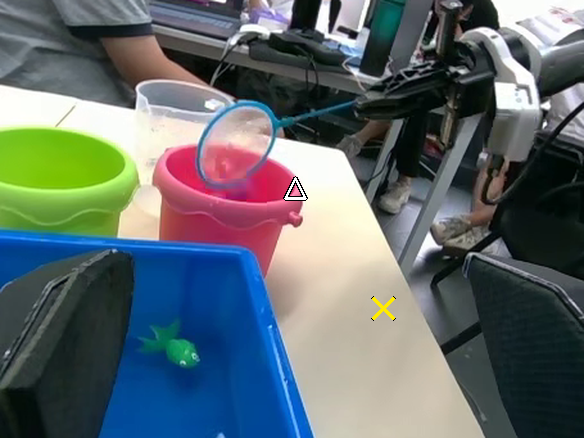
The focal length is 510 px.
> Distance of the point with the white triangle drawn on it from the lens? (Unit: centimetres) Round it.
37
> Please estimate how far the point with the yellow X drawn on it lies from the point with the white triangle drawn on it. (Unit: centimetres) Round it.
14
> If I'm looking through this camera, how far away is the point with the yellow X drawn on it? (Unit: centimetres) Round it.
44
